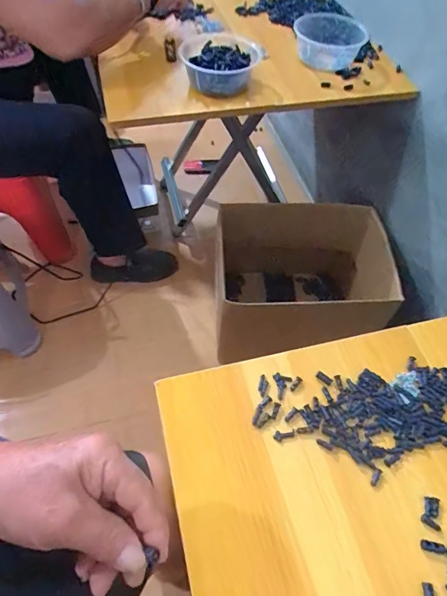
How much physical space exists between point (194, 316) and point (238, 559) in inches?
29.43

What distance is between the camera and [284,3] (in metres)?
0.93

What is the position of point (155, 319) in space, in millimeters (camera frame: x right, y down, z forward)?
(-181, 59, 1071)

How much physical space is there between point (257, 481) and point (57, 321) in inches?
33.11

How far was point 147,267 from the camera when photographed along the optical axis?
1.13m

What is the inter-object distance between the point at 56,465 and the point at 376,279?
3.188 feet

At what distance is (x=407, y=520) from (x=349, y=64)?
32.52 inches

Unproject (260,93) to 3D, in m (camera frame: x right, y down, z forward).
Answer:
(0.070, -0.385, 0.752)

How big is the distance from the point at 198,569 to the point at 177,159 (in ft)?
3.88

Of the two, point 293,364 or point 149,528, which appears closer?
point 149,528

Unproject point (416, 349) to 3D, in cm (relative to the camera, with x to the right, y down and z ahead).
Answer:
(21.5, 5.7, 44.4)

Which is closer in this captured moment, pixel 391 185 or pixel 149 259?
pixel 391 185

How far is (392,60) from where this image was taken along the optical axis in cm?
82.4

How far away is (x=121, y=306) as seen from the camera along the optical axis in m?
1.09

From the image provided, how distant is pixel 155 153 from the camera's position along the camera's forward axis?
5.170ft

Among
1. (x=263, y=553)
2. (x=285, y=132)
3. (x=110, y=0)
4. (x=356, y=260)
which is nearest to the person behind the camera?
(x=263, y=553)

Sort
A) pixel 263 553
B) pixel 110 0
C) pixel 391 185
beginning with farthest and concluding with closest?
pixel 391 185 > pixel 110 0 > pixel 263 553

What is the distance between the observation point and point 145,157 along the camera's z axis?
132.7 cm

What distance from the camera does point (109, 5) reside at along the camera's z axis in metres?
0.79

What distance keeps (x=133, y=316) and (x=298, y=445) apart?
768mm

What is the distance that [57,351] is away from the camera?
990mm

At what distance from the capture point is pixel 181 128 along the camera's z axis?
5.018 ft
